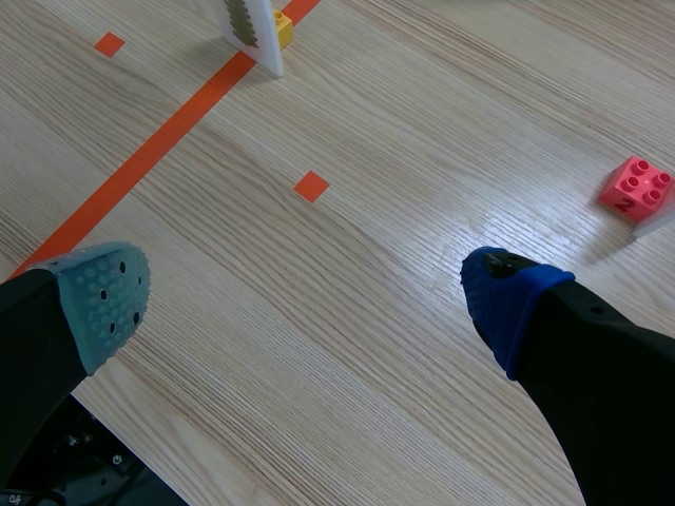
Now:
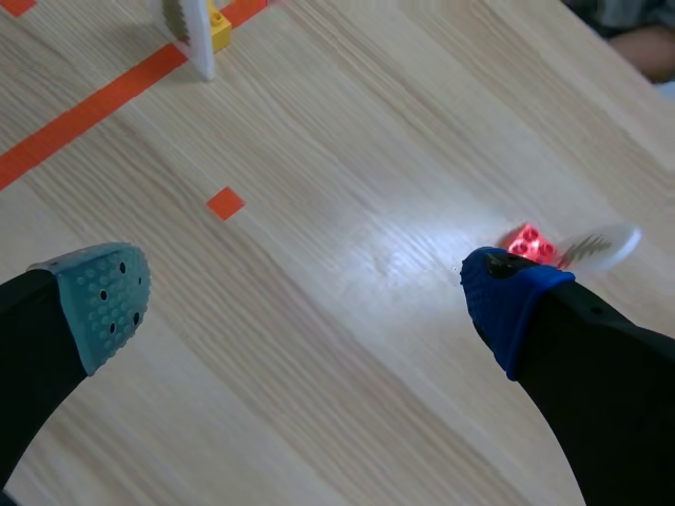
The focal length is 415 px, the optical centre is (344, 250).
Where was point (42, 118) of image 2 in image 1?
[141, 138]
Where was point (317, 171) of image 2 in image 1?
[396, 142]
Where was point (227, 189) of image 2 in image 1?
[310, 173]
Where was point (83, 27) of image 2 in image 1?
[164, 54]
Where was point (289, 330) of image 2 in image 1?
[392, 301]
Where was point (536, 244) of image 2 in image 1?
[648, 175]
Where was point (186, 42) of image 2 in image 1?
[254, 45]
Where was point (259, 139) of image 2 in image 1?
[334, 122]
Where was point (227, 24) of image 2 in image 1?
[288, 22]
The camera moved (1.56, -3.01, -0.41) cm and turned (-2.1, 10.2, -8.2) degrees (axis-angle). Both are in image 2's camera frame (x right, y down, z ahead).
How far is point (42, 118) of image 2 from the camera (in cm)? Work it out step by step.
In image 1: (141, 138)
Lens distortion: small
Corrected for the turn = (141, 138) rotated by (2.1, -10.2, 8.2) degrees = (59, 71)
Shift in y = 71 − 118 = -47 px
Pixels from centre = 71 − 250 = -179 px
Depth = (focal length × move down − pixels from centre × move ahead) / shift = (415 × (-3.01) − (-179) × (-0.41)) / (-47) = (-1249.15 − 73.39) / (-47) = -1322.54 / (-47) = 28.1 cm
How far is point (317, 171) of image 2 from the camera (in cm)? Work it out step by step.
In image 1: (396, 142)
Lens distortion: small
Corrected for the turn = (396, 142) rotated by (2.1, -10.2, 8.2) degrees = (338, 130)
Shift in y = 130 − 171 = -41 px
Pixels from centre = 130 − 250 = -120 px
Depth = (focal length × move down − pixels from centre × move ahead) / shift = (415 × (-3.01) − (-120) × (-0.41)) / (-41) = (-1249.15 − 49.2) / (-41) = -1298.35 / (-41) = 31.7 cm
